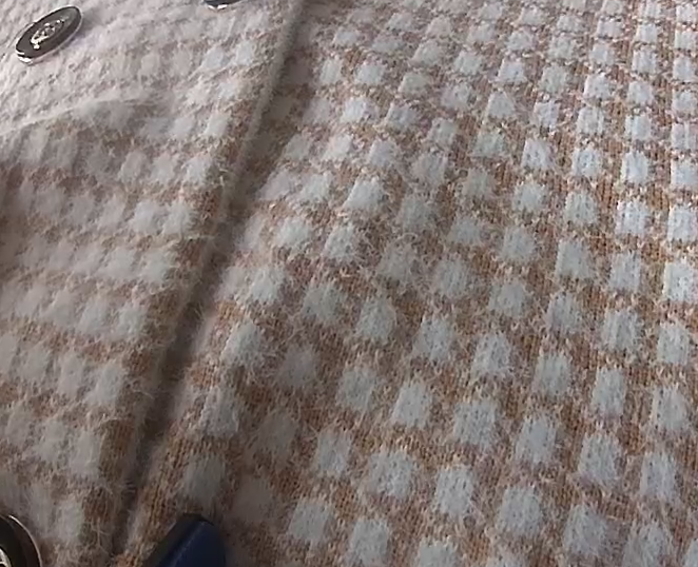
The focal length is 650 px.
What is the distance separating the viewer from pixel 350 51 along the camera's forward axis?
169 mm

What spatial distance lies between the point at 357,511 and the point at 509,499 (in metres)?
0.03

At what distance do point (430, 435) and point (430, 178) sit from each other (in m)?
0.06

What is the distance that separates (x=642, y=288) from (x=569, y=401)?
0.093 feet

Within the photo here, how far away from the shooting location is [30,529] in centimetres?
11.3

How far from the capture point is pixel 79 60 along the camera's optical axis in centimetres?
19.2

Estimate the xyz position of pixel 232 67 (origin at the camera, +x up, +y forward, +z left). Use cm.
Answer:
(5.8, 16.9, 3.3)

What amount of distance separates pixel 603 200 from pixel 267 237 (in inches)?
2.82

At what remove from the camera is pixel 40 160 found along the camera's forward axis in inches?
6.22

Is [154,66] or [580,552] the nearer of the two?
[580,552]

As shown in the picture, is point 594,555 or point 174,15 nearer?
point 594,555

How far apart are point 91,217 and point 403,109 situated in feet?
0.26

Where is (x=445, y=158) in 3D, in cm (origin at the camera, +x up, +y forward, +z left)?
(2.8, 14.2, -2.1)

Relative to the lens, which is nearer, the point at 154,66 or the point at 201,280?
the point at 201,280

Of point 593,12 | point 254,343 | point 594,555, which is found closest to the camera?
point 594,555

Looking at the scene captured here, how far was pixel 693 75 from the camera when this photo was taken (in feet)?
0.48

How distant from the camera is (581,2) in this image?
16.9cm

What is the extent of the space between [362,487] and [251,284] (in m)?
0.05

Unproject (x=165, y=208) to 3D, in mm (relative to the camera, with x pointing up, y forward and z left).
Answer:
(18, 146, 43)

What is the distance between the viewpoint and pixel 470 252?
0.418ft

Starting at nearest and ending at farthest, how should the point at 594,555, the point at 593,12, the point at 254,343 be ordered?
the point at 594,555 → the point at 254,343 → the point at 593,12

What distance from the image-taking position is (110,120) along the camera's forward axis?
0.16 metres

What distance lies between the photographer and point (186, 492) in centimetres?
11.2
